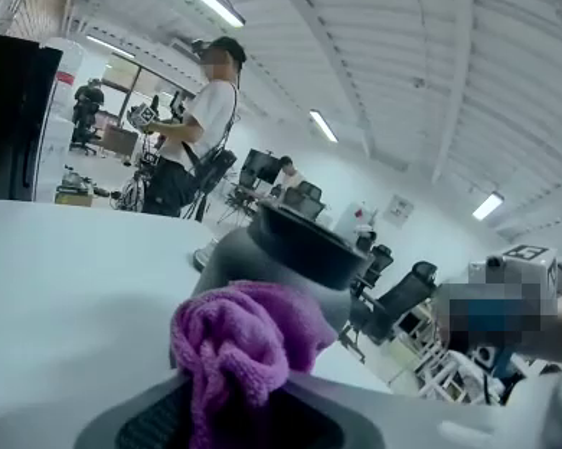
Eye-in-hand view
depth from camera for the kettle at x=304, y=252 0.151 metres
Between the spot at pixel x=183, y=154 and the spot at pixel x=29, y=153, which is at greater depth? the spot at pixel x=183, y=154
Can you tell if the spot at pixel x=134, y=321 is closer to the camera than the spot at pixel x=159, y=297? yep
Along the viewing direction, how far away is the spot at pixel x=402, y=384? 2.022 metres
